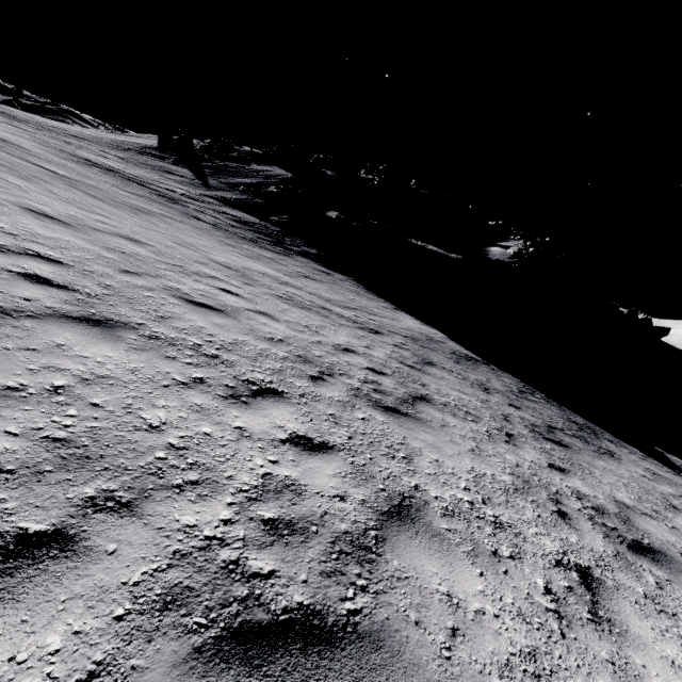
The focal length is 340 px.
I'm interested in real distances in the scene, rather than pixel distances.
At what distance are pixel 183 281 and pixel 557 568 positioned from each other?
7865 mm

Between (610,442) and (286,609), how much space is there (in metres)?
14.5

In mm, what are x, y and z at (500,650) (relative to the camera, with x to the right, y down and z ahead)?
(1093, 2124, 2340)

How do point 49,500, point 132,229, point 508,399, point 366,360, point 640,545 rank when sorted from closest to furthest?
point 49,500 → point 640,545 → point 366,360 → point 132,229 → point 508,399

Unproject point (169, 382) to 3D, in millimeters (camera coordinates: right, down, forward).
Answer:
(-1820, 437, 3629)

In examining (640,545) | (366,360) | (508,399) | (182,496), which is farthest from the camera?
(508,399)

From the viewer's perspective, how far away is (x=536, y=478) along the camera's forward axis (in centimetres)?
582

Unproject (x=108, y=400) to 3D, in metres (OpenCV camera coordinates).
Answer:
(-2.00, 0.51, 2.93)

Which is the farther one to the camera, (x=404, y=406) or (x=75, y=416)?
(x=404, y=406)

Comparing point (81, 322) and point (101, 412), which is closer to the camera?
point (101, 412)

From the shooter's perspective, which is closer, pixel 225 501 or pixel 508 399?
pixel 225 501

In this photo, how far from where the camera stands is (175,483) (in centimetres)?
244

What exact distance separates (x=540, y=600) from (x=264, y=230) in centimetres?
2317

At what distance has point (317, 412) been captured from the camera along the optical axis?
453cm

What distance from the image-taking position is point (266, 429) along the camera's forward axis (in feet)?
11.8

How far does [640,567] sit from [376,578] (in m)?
4.36

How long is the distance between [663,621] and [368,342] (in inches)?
305

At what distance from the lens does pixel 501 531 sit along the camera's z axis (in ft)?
12.4

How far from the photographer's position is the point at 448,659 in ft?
6.94

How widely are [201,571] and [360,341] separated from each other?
8214 millimetres

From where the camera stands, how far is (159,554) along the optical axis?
6.35 ft

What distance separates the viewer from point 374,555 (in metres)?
2.64

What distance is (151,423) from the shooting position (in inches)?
114
